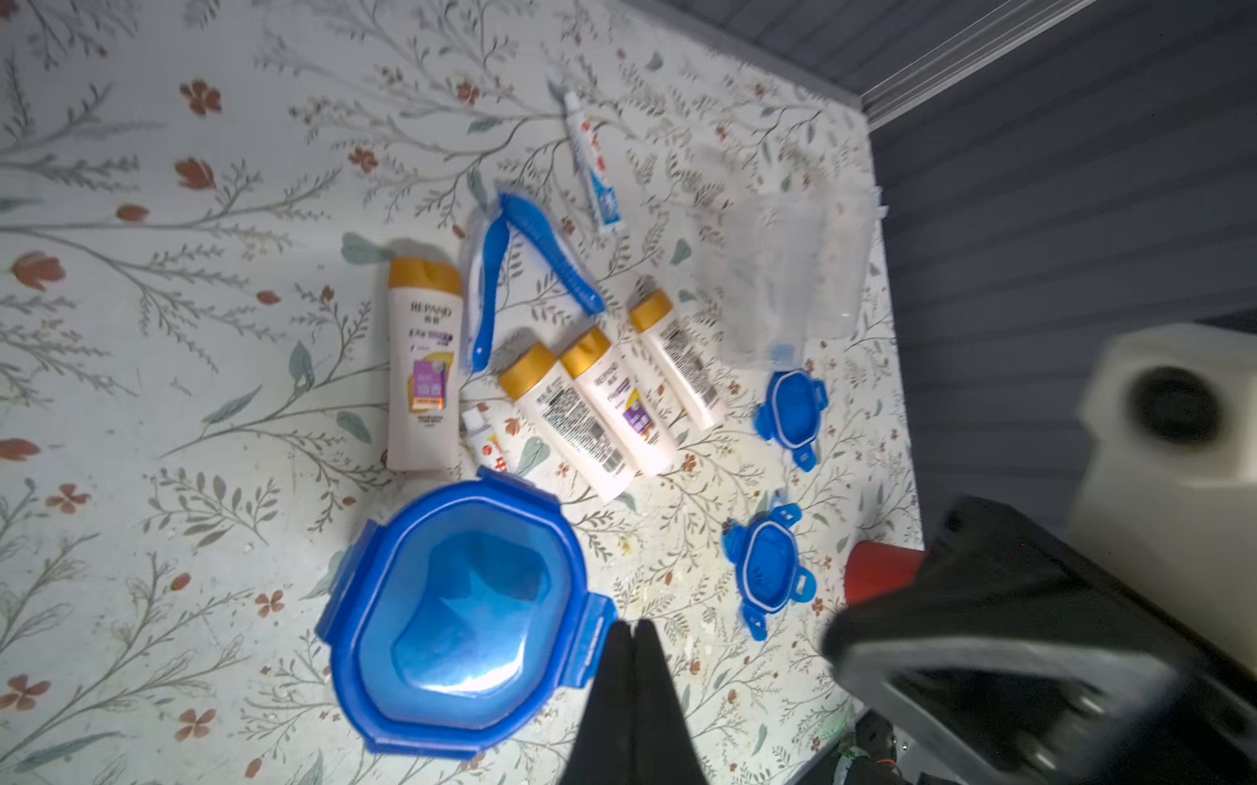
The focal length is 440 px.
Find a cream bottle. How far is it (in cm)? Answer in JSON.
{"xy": [596, 364], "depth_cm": 32.2}
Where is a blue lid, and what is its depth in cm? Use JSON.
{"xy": [787, 418], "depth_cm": 47.2}
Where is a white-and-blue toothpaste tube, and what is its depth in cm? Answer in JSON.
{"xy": [591, 165], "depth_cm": 34.4}
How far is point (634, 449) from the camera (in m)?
0.34
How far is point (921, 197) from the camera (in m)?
0.63
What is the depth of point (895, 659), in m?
0.11
